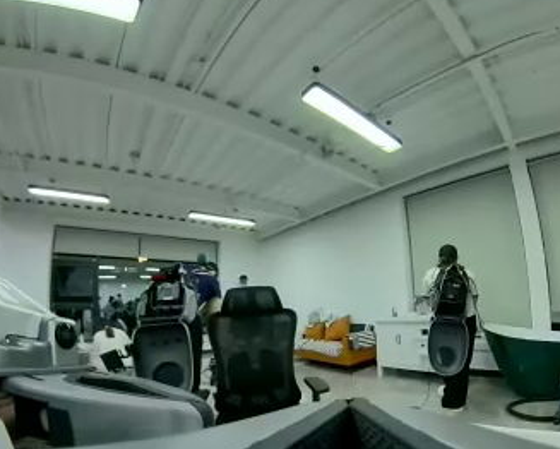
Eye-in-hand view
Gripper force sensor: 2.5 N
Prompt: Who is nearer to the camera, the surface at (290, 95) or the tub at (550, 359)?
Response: The tub at (550, 359)

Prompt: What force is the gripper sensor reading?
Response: 2.5 N

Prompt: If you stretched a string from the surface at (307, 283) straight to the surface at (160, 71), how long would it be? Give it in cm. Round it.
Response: 419 cm

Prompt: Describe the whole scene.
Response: A wide view shows a white room with a ribbed ceiling and long bright lights. A black office chair stands near the middle, with an orange sofa and a white cabinet behind it and a dark green tub on the right. One person wearing a backpack stands near the cabinet, and other people are towards the left by a dark window or glass doorway.

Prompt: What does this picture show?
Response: It shows a large white room with an office chair, a few people, an orange sofa and a dark green bathtub.

